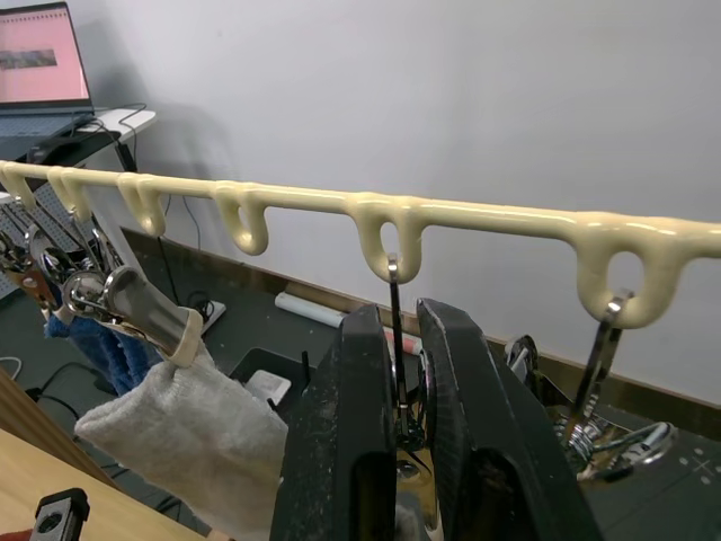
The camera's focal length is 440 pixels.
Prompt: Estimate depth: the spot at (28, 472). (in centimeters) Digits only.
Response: 32.4

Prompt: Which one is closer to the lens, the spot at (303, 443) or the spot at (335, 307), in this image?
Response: spot at (303, 443)

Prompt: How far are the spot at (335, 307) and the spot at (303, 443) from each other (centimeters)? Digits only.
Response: 124.4

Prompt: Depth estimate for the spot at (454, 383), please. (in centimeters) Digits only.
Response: 6.8

